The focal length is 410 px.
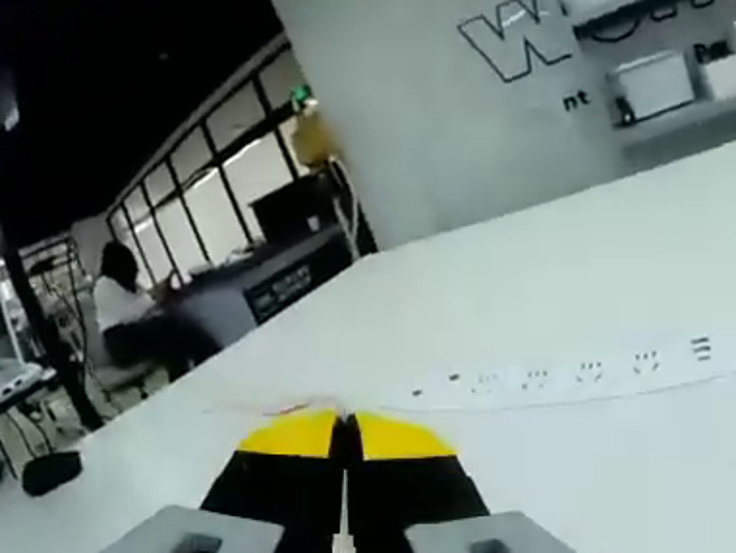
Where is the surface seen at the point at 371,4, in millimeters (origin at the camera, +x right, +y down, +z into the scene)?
(57, -1716, 2215)

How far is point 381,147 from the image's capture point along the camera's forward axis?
2.582m

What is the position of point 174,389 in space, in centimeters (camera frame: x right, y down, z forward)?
(-30.6, 19.2, 59.9)

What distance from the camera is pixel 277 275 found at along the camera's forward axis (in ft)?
7.504

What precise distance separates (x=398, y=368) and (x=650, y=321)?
0.242 metres

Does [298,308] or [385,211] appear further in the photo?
[385,211]

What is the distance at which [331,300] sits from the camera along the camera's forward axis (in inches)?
31.02

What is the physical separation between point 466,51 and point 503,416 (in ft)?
7.874

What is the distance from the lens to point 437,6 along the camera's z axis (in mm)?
2079

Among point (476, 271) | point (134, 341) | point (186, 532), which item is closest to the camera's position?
point (186, 532)

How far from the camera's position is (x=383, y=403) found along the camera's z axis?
0.353 metres

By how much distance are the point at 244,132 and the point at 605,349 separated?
406.6cm

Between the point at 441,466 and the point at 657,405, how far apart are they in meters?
0.198

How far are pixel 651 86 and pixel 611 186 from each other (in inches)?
53.78

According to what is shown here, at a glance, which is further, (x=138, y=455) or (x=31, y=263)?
(x=31, y=263)

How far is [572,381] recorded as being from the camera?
26.2cm

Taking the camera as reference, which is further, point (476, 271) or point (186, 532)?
point (476, 271)

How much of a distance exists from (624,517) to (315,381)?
0.358 metres

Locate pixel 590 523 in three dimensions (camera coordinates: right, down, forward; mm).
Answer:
(108, 121, 151)

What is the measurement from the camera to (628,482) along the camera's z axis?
0.159 metres

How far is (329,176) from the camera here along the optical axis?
2.524m

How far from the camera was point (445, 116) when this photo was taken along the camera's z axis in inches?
92.80

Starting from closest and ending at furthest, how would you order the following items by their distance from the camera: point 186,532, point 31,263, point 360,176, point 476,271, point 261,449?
1. point 186,532
2. point 261,449
3. point 476,271
4. point 360,176
5. point 31,263
